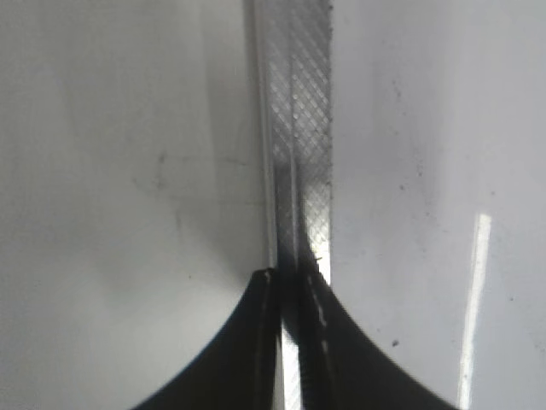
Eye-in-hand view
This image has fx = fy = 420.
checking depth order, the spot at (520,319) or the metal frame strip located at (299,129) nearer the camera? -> The metal frame strip located at (299,129)
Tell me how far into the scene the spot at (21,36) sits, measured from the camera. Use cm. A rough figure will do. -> 10 cm
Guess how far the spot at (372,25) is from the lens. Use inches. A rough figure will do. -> 4 in
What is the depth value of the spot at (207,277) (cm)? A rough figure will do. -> 12 cm
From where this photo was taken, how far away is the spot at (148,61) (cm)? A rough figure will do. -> 10 cm
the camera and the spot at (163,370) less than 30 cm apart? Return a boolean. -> True
